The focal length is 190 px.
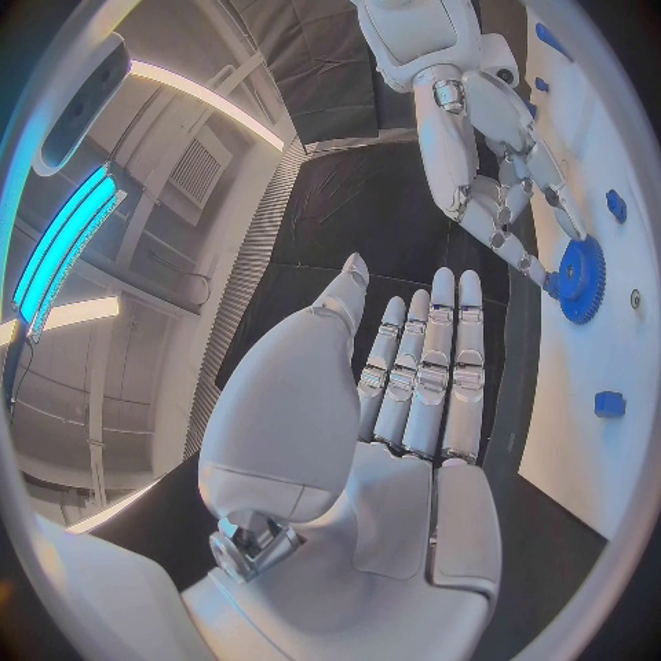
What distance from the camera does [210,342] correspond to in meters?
1.299

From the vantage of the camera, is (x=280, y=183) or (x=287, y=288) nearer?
(x=287, y=288)

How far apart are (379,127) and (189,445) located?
2388 millimetres

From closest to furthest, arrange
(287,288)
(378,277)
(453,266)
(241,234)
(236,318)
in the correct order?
(453,266)
(378,277)
(287,288)
(236,318)
(241,234)

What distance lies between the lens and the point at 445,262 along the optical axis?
2.093 feet

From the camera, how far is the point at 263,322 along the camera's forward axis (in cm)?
99.4

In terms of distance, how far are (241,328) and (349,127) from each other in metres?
1.282

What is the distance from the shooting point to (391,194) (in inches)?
32.01

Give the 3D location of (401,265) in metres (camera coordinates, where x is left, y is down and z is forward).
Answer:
(-0.288, -0.228, 0.727)

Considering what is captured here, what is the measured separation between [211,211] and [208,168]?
0.385 meters

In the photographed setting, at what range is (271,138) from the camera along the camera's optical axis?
1308 millimetres

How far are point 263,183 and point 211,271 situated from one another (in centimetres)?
84.2

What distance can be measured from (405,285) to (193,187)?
2.082 meters

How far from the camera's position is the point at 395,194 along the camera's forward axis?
802mm

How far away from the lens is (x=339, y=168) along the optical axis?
1033 mm

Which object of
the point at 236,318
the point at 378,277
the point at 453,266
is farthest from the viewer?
the point at 236,318

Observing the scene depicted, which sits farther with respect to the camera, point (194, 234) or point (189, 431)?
point (194, 234)

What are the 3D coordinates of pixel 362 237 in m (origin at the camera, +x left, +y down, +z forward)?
(-0.145, -0.366, 0.837)

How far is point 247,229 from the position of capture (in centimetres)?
143.6

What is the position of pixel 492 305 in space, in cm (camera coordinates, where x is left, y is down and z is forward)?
(-58.2, -8.2, 52.4)

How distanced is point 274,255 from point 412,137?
1078 mm

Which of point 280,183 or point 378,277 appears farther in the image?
point 280,183

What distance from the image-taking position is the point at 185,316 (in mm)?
1400
